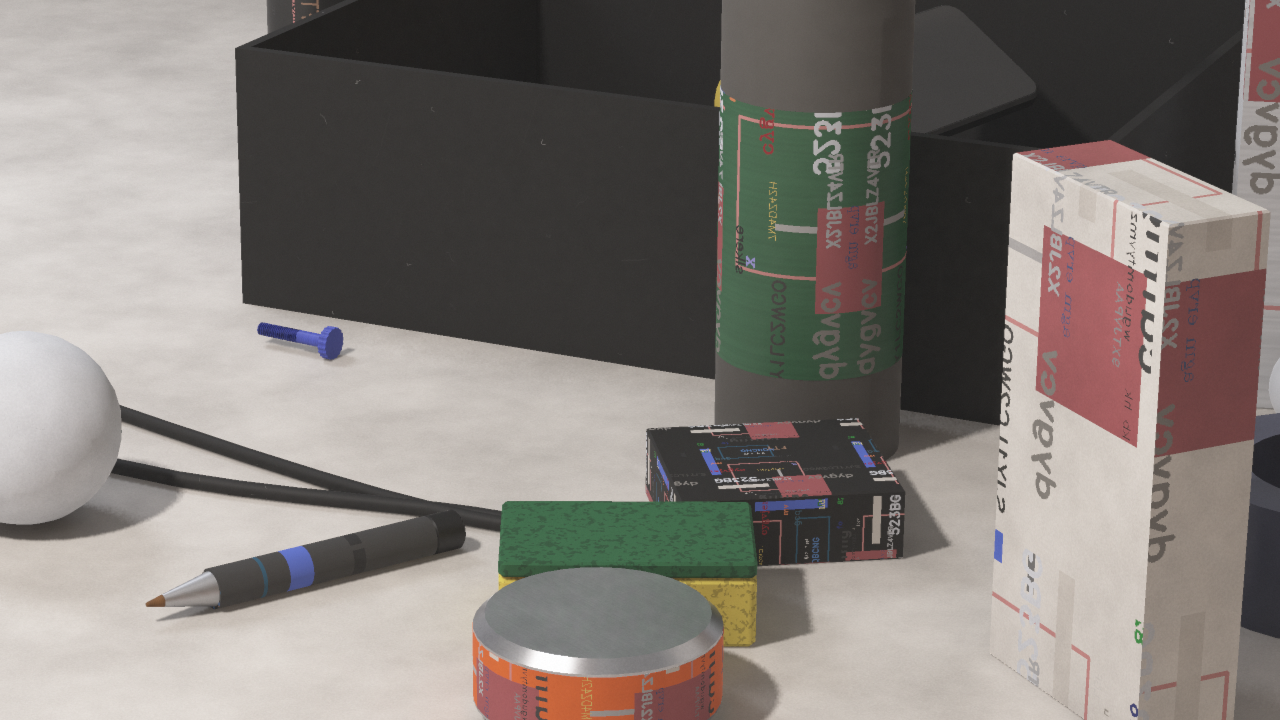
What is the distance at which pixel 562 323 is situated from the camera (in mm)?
1523

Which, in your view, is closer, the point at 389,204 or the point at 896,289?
the point at 896,289

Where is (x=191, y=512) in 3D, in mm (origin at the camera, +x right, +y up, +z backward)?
(-174, -59, -1350)

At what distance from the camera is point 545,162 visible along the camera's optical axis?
4.927 feet

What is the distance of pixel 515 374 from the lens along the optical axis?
1503 mm

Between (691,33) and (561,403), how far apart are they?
0.370 meters

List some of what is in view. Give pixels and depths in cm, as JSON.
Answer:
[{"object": "ball", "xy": [52, 427], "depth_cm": 129.7}]

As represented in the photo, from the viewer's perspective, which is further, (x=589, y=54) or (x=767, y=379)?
(x=589, y=54)

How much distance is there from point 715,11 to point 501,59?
113 millimetres

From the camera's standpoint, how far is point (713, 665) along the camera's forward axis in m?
1.164

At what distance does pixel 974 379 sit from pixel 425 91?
273mm

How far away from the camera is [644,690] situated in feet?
3.750

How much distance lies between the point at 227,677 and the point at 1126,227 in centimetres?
34.8

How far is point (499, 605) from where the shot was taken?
1180mm

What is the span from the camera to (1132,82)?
5.553 feet

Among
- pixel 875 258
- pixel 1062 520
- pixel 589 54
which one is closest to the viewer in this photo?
pixel 1062 520

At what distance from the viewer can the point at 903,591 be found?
1284mm

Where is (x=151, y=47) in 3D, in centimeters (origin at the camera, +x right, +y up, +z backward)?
(-28.5, 18.2, -203.0)
